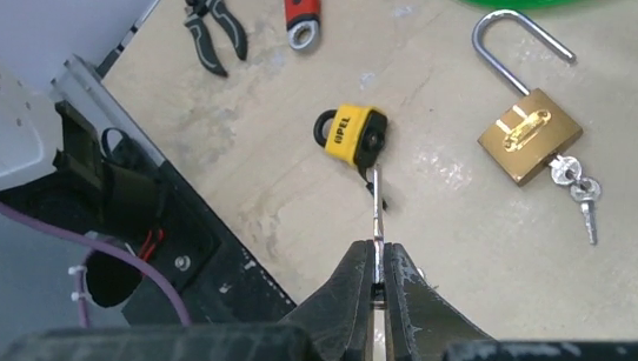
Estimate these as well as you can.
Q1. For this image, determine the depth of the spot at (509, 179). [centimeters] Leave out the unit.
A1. 34.6

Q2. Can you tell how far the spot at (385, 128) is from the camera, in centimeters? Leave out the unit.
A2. 40.3

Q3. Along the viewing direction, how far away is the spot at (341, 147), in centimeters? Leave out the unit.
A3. 40.0

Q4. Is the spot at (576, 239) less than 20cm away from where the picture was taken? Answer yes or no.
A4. no

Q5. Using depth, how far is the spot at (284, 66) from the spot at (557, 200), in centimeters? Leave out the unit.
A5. 28.7

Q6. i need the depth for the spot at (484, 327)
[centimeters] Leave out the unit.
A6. 32.8

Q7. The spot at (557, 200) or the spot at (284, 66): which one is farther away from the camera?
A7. spot at (284, 66)

